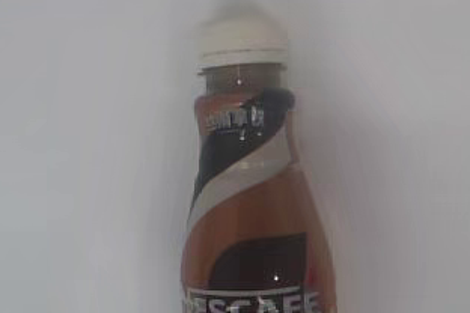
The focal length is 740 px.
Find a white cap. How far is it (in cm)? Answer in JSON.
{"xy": [244, 42], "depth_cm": 26.2}
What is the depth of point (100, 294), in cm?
31.3
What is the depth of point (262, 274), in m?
0.253
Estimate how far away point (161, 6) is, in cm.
28.9
